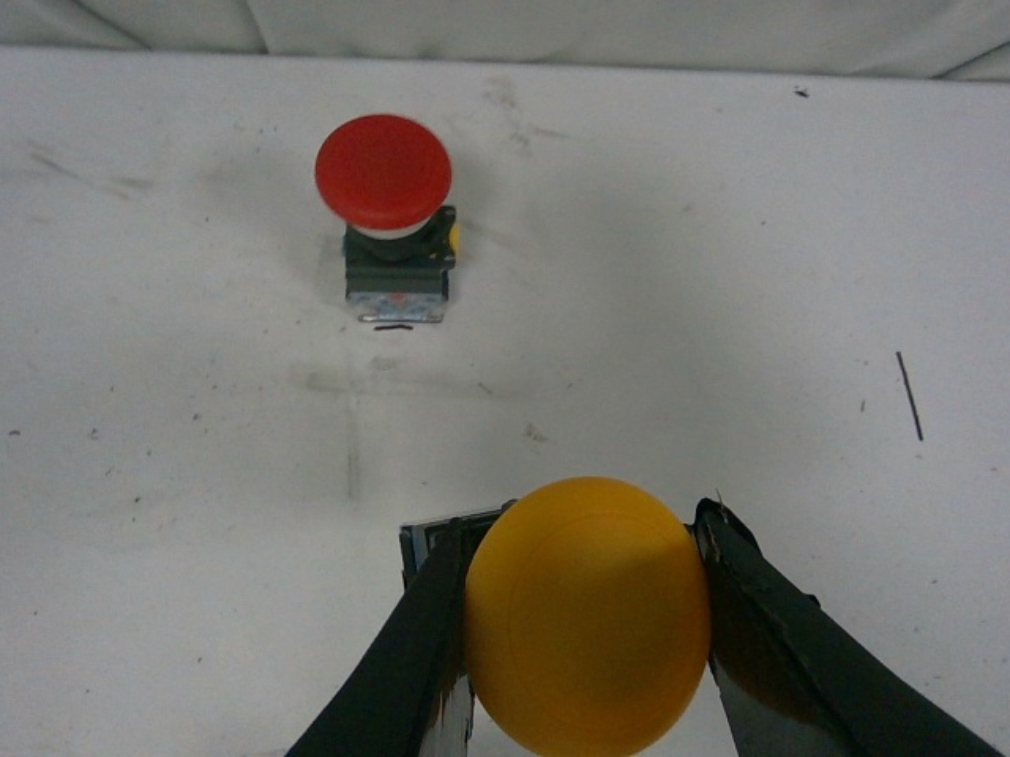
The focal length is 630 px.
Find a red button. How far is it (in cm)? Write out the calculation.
Pixel: (384, 172)
Edges: (316, 172), (450, 172)
Size in pixels = 450 − 316 = 134 px
Physical size ≈ 3.7 cm
Distance = focal length × physical size / size in pixels = 630 × 3.7 / 134 = 17.4 cm
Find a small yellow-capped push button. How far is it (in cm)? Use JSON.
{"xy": [587, 595], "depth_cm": 8.2}
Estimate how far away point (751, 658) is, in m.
0.08
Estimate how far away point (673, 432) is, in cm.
24.0
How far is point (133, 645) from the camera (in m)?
0.20
